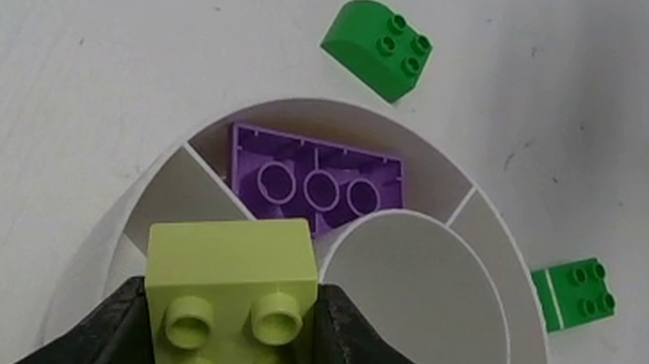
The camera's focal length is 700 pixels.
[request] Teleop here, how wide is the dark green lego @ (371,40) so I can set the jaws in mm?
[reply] 51 mm
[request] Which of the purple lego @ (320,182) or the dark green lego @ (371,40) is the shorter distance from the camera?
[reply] The purple lego
